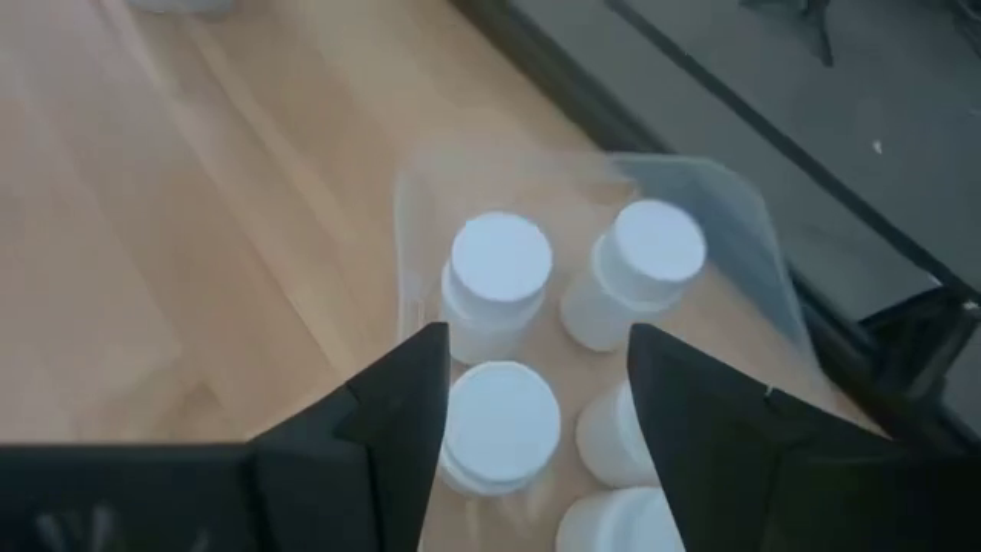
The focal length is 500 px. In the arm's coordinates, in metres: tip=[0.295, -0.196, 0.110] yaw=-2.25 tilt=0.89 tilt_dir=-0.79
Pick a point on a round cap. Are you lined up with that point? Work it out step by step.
Round cap: at (501, 416)
Where the gripper would land if lowered vertically: (504, 414)
Offset right in the image ≈ -0.001 m
Offset up in the image ≈ -0.001 m
Image right, in the arm's axes = (cos(yaw), sin(yaw)) = (cos(-2.25), sin(-2.25)) = (-0.628, -0.778)
Image up, in the arm's axes = (-sin(yaw), cos(yaw)) = (0.778, -0.628)
Move = offset right × image right + offset up × image up = -0.001 × (-0.628, -0.778) + (-0.001) × (0.778, -0.628) = (0.000, 0.001) m
Target = tip + move = (0.295, -0.196) + (0.000, 0.001) = (0.295, -0.195) m
Distance to move = √(0.000² + 0.001²) = 0.001 m
Lined up (within 0.02 m)? 0.001 < 0.02, so yes
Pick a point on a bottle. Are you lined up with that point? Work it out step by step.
Bottle: at (649, 252)
Where the gripper would land if lowered vertically: (504, 414)
Offset right in the image ≈ 0.052 m
Offset up in the image ≈ 0.058 m
Image right, in the arm's axes = (cos(yaw), sin(yaw)) = (cos(-2.25), sin(-2.25)) = (-0.628, -0.778)
Image up, in the arm's axes = (-sin(yaw), cos(yaw)) = (0.778, -0.628)
Move = offset right × image right + offset up × image up = 0.052 × (-0.628, -0.778) + 0.058 × (0.778, -0.628) = (0.012, -0.077) m
Target = tip + move = (0.295, -0.196) + (0.012, -0.077) = (0.307, -0.273) m
Distance to move = √(0.012² + (-0.077)²) = 0.078 m
Lined up (within 0.02 m)? 0.078 ≥ 0.02, so no
